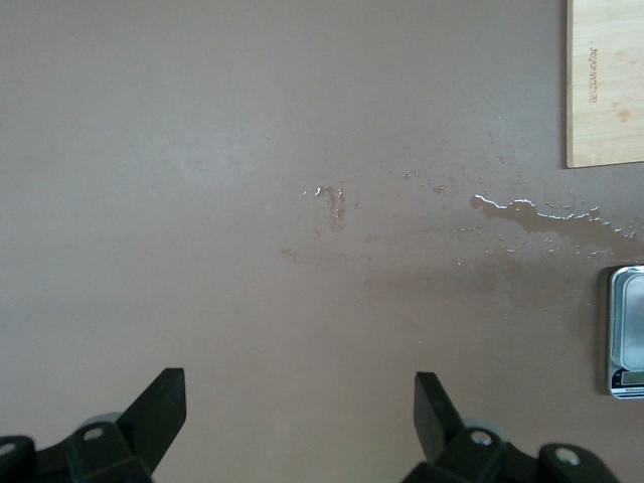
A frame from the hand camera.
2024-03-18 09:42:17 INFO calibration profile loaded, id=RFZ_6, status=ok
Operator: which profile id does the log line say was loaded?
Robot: the log line says the profile id was RFZ_6.
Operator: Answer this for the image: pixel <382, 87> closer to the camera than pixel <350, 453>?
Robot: yes
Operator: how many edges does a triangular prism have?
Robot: nine edges
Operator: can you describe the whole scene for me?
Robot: it's a view down onto a plain greyish surface with a spill of liquid and some scattered droplets towards the right. a pale wooden board is partly in view at the top right, and a silver device with a small display sits at the right edge. two dark gripper fingers poke in from the bottom.
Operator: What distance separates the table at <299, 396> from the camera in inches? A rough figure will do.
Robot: 24 in
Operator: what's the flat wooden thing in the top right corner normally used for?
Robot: probably chopping food on
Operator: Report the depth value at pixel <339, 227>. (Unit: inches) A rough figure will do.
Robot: 23 in
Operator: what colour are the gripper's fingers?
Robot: black
